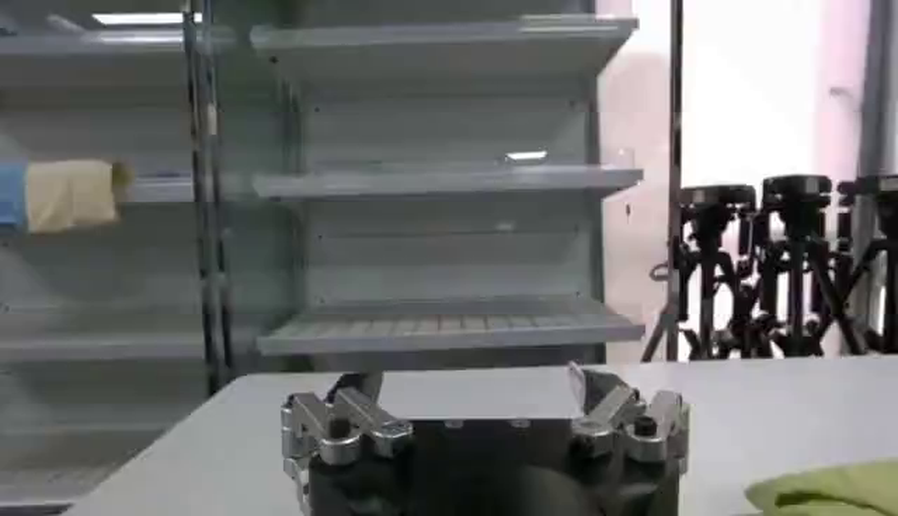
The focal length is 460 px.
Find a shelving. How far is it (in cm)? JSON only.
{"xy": [449, 182], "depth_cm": 104.5}
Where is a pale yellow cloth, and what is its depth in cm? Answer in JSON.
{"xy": [75, 195], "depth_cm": 103.0}
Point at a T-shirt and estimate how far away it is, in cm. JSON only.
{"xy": [828, 488], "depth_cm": 30.7}
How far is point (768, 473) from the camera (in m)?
0.364
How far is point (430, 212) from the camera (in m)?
1.420
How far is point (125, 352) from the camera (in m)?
1.050
